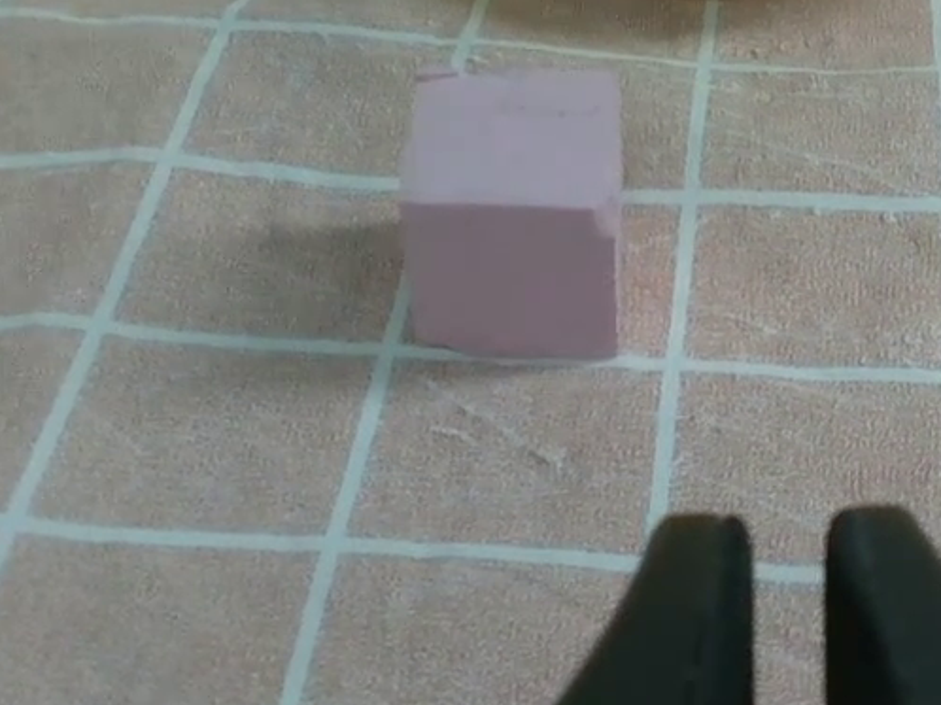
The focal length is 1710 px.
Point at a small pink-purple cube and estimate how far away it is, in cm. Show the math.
Pixel: (514, 212)
Opposite edges: (511, 70), (511, 358)
Size in pixels = 358 − 70 = 288 px
Physical size ≈ 4.7 cm
Distance = focal length × physical size ÷ size in pixels = 1710 × 4.7 ÷ 288 = 27.9 cm
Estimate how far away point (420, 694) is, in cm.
23.8
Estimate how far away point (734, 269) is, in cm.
29.9
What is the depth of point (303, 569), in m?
0.253
